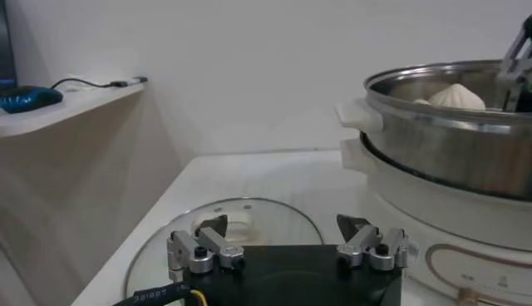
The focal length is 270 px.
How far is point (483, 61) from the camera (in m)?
0.412
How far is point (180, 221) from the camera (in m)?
0.482
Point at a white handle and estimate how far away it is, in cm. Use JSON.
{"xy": [359, 117], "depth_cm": 31.1}
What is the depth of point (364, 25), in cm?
57.8
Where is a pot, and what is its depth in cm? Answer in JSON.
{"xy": [462, 148], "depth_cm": 23.1}
